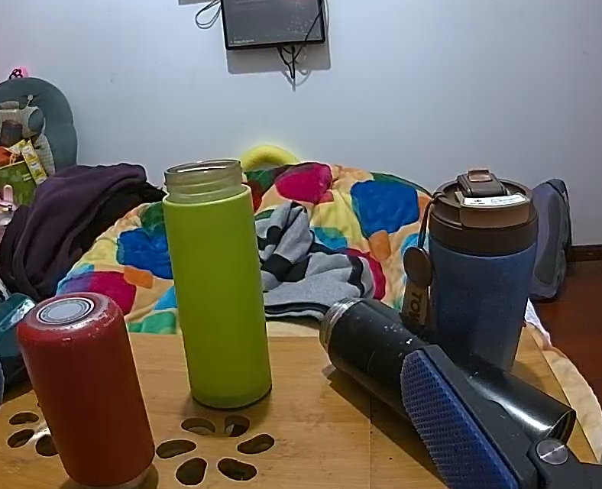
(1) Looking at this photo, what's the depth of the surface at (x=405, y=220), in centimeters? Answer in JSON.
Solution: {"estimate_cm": 99.8}
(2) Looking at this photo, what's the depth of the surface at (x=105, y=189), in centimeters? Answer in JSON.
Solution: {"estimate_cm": 106.4}
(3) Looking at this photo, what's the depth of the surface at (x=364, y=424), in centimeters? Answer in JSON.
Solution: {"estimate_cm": 32.7}
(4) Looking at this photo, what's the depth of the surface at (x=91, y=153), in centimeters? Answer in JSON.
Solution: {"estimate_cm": 202.5}
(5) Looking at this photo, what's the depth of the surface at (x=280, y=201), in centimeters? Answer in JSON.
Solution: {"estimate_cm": 97.6}
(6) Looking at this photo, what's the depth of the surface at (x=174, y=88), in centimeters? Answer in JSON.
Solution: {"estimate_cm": 191.2}
